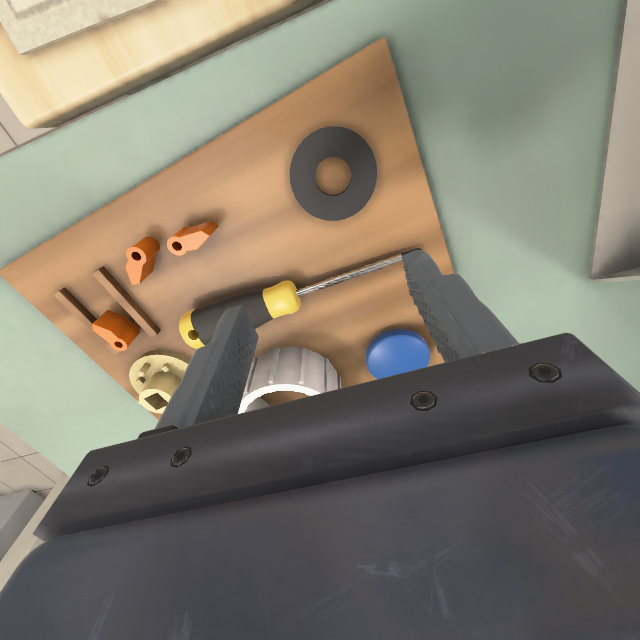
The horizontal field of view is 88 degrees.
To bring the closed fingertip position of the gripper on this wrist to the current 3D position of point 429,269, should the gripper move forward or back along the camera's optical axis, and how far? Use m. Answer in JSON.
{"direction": "back", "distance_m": 0.031}

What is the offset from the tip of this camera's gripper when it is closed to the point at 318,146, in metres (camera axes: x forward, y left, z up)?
(0.060, 0.003, 0.104)

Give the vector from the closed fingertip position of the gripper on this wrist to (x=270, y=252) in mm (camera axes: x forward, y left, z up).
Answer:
(103, 41, 43)

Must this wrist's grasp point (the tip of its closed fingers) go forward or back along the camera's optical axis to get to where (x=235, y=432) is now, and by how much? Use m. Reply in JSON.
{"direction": "back", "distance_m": 0.087}

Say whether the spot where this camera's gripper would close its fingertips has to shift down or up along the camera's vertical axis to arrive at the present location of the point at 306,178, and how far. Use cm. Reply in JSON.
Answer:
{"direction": "up", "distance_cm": 8.7}

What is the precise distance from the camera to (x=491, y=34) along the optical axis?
0.638 feet

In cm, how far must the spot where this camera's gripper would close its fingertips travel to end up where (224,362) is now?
5.6

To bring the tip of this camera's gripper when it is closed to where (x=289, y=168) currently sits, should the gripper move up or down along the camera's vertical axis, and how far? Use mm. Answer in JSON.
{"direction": "up", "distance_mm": 94}

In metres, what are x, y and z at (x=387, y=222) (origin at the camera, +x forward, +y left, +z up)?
(0.245, -0.050, 0.073)

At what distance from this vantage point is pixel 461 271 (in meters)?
0.276

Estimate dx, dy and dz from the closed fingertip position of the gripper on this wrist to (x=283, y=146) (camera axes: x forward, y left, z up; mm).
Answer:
(63, 27, 106)

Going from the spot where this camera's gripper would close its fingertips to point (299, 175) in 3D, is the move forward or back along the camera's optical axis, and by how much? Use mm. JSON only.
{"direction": "forward", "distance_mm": 69}

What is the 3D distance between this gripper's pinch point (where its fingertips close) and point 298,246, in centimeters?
11.3

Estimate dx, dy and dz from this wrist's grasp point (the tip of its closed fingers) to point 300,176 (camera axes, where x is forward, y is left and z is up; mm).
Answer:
(70, 16, 88)

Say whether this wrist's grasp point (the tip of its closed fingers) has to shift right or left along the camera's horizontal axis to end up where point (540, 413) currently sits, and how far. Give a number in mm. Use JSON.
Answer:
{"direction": "right", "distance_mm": 32}

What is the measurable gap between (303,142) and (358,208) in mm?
57

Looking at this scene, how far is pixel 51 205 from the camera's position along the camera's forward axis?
25.0 cm

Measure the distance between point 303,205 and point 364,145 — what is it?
2.20 inches

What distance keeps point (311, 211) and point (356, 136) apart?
0.056m

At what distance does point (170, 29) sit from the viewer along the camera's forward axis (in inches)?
7.66
